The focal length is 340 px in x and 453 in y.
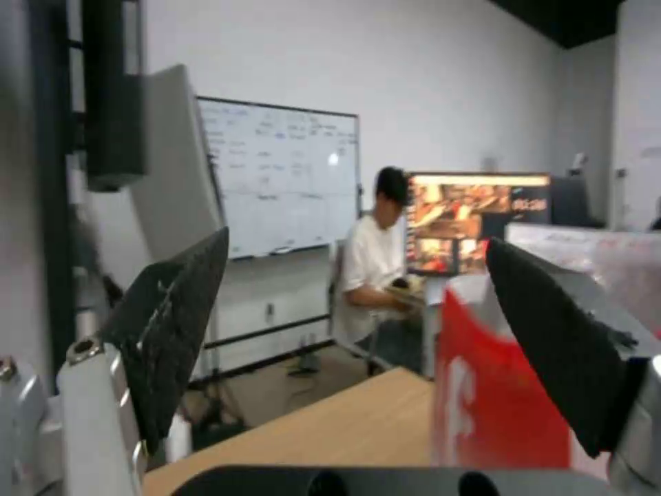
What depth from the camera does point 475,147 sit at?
4587mm

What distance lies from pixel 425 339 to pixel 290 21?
2.495m

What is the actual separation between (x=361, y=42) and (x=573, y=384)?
3788 mm

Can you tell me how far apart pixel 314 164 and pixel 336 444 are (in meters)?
2.685

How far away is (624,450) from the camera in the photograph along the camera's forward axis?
73 mm

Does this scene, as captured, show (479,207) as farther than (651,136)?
No

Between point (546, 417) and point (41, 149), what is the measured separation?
763mm

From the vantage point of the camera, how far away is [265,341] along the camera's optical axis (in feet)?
10.179

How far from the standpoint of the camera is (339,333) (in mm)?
2139

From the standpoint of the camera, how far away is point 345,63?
340.7 centimetres

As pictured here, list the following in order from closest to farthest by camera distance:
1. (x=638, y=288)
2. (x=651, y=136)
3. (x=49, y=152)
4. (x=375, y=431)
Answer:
(x=638, y=288) → (x=49, y=152) → (x=375, y=431) → (x=651, y=136)

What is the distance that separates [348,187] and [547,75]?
13.998ft

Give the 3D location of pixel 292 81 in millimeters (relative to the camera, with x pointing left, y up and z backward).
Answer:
(333, 1157, -3107)

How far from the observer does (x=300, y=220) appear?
10.320ft

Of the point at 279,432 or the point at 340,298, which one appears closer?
the point at 279,432

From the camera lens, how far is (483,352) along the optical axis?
280 mm

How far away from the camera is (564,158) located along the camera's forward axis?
5.315 meters

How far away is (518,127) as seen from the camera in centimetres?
510.3

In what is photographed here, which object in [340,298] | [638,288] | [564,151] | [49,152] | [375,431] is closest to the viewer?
[638,288]

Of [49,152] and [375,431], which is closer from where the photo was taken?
[49,152]

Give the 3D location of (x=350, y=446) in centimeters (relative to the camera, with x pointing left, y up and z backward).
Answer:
(-4.3, -29.3, -65.5)

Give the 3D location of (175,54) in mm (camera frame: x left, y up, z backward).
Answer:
(1173, 1115, -2557)

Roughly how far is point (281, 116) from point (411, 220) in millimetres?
1769
